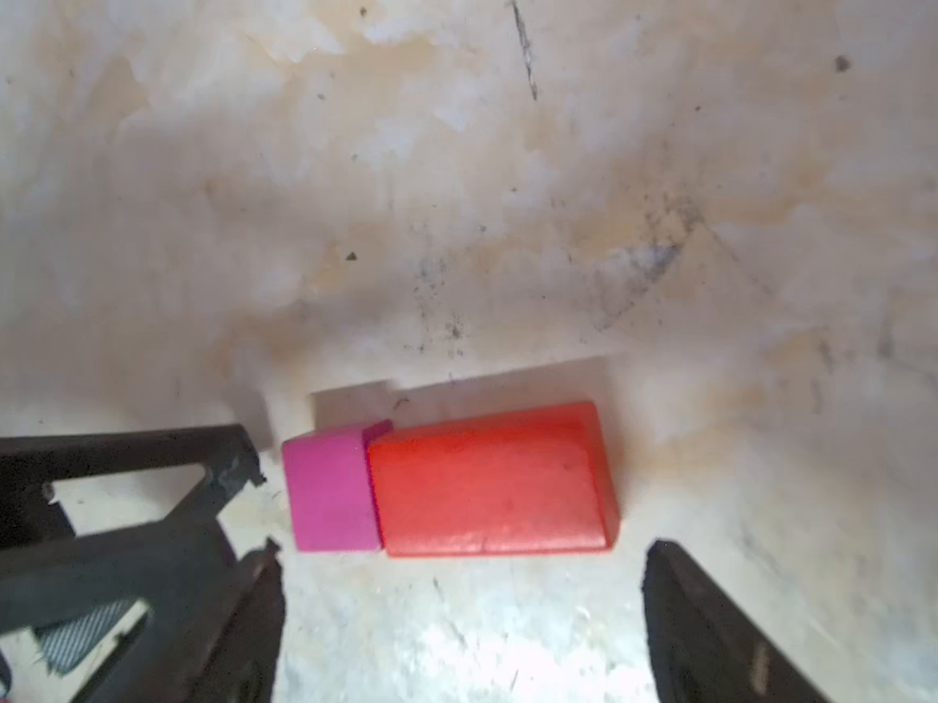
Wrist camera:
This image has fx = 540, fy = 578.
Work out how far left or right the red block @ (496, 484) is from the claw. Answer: right by 9 millimetres
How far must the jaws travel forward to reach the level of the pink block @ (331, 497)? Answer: 47 millimetres
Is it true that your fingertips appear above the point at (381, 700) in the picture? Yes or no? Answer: yes
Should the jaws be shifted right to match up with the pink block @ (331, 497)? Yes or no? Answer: no
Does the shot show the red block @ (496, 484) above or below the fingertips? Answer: above
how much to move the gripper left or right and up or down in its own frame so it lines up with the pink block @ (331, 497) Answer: left by 35 millimetres, down by 28 millimetres
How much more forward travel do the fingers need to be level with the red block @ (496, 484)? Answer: 33 millimetres
